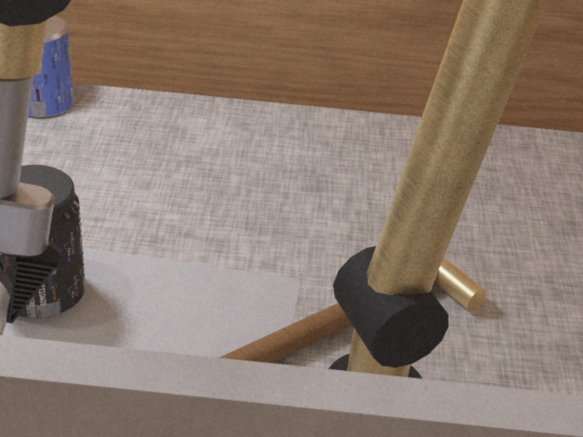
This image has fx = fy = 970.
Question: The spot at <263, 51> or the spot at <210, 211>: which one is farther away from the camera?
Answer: the spot at <263, 51>

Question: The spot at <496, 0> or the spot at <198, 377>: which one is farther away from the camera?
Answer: the spot at <496, 0>

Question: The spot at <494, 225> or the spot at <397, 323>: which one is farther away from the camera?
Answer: the spot at <494, 225>

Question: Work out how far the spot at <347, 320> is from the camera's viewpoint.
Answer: 36.4 inches

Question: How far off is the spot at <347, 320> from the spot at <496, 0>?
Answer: 15.5 inches

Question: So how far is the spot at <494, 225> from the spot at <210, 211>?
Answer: 12.5 inches

